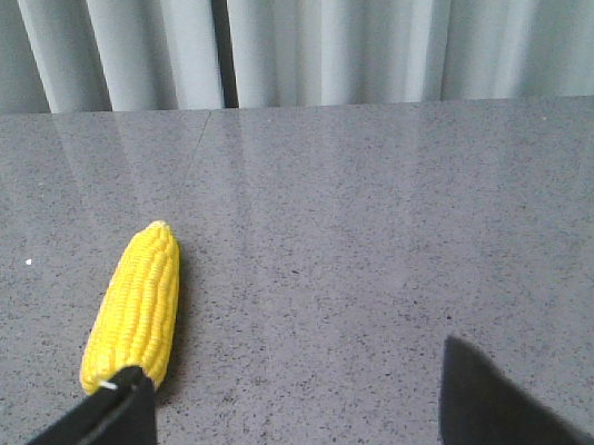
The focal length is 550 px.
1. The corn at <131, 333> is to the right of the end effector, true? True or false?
False
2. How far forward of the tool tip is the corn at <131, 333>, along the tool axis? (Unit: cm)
Approximately 19.8cm
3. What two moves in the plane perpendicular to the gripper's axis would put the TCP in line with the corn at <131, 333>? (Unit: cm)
Left by 10.1cm, then down by 9.4cm
